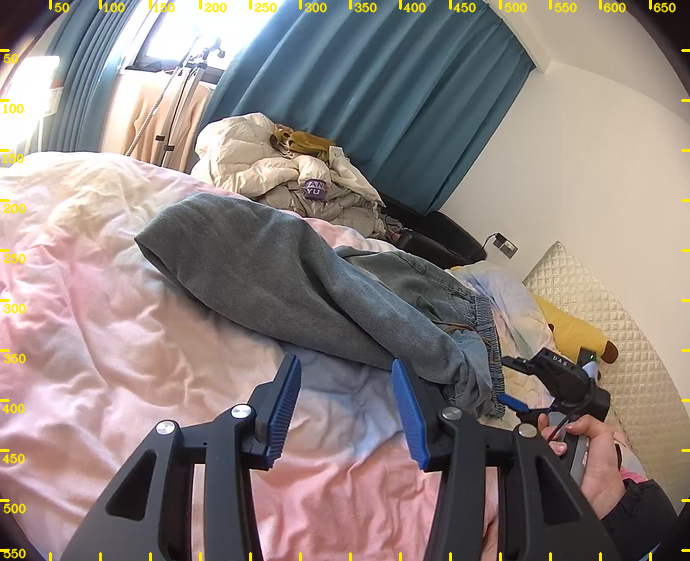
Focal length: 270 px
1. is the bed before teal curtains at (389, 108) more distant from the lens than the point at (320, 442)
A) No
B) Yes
B
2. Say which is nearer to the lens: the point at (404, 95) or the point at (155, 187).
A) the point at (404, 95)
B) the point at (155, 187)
B
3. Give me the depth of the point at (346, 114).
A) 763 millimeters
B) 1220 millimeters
B
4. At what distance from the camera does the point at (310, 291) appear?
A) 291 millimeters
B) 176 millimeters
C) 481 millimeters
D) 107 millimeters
A
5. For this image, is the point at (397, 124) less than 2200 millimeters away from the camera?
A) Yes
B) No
A
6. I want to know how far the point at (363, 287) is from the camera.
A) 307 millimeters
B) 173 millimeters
A
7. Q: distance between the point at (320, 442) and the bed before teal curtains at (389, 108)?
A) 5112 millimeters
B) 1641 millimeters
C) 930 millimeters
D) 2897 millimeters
B
